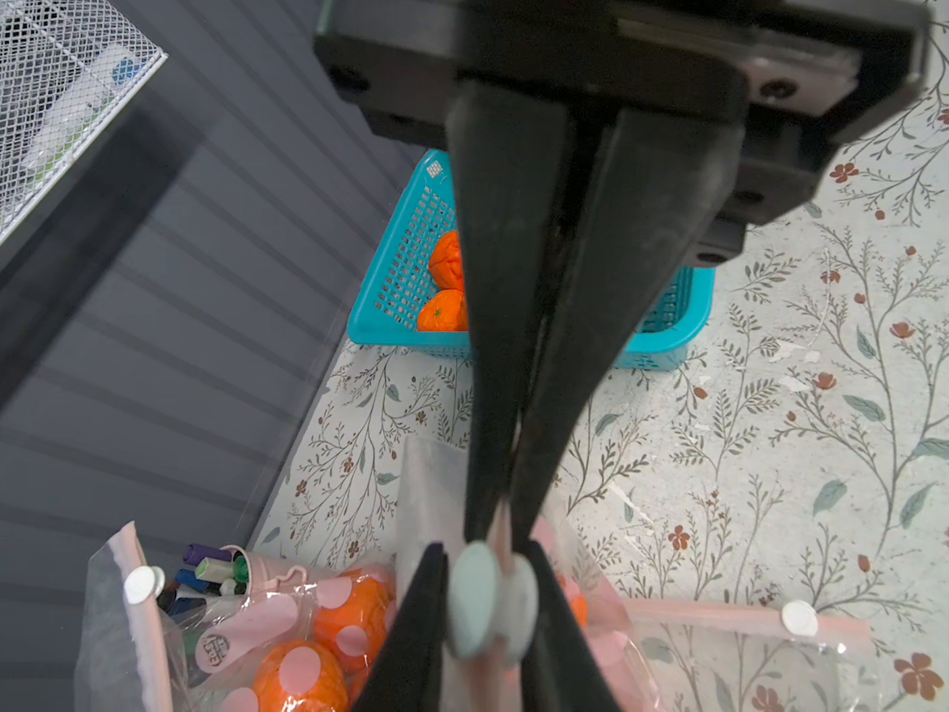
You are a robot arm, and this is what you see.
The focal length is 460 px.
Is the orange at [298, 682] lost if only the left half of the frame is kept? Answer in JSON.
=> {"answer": "no"}
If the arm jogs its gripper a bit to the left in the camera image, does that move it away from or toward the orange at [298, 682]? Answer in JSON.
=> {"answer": "toward"}
